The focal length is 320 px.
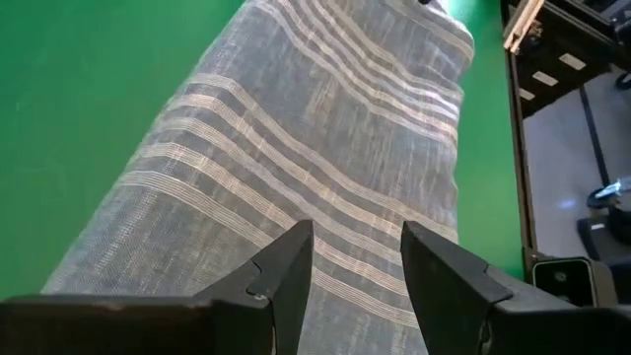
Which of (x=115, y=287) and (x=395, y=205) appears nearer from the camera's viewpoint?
(x=115, y=287)

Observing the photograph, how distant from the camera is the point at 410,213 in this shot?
9.83 inches

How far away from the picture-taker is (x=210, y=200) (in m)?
0.190

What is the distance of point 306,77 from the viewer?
25.4 cm

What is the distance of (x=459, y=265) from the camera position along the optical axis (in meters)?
0.072

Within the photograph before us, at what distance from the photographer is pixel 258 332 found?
52 millimetres

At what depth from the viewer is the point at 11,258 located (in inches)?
6.46

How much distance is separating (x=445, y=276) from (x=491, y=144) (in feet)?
0.968

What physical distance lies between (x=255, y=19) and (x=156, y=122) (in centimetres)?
11.0

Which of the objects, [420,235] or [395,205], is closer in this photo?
[420,235]

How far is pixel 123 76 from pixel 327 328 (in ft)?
0.712

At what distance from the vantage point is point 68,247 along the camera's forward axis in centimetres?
17.2

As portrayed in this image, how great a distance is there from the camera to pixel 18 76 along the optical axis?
0.196 meters

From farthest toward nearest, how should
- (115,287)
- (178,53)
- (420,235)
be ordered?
1. (178,53)
2. (115,287)
3. (420,235)

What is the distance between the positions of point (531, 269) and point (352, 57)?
24.0cm

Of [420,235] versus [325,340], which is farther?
[325,340]

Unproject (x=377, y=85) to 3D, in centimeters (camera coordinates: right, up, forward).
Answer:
(5.3, 8.7, 28.9)

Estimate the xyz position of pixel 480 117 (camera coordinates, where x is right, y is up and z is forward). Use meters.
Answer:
(0.170, 0.066, 0.332)

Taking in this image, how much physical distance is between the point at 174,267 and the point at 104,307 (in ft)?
0.494

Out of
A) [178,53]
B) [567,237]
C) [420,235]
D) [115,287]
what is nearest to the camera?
[420,235]

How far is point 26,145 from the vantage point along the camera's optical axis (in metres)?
0.184

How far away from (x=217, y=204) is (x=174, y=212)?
2.4 cm

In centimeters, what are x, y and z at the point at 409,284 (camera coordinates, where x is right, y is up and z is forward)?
(2.7, -3.1, 9.5)
